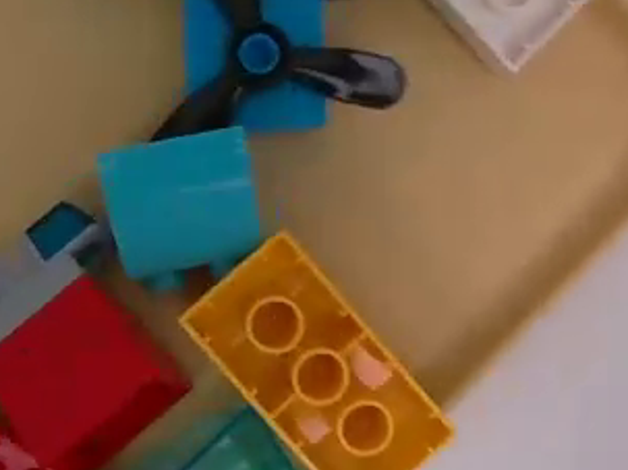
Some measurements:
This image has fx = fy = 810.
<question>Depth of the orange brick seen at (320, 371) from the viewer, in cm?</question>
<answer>18.9 cm</answer>
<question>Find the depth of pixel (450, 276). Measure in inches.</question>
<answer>8.4 in</answer>
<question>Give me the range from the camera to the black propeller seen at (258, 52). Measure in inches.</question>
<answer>7.0 in</answer>
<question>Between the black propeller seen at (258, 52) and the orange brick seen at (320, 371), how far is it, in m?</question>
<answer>0.074 m</answer>
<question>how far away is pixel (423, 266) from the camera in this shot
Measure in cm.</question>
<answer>21.3 cm</answer>
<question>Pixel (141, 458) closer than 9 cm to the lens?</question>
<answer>no</answer>
